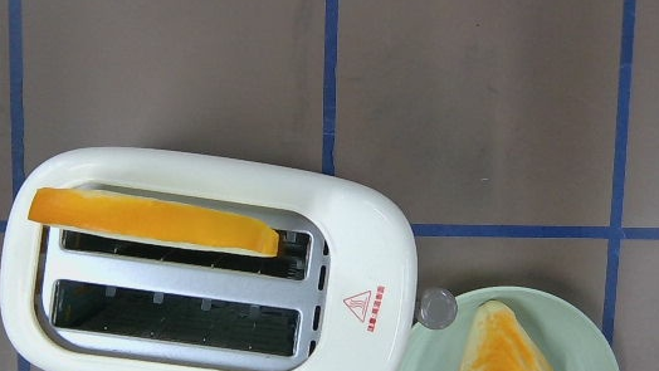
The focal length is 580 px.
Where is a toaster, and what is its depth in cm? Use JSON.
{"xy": [303, 327], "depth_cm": 31.8}
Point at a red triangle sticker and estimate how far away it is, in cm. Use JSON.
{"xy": [360, 302], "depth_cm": 31.2}
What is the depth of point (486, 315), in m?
0.46
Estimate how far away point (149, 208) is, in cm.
23.1
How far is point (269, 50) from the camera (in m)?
0.46
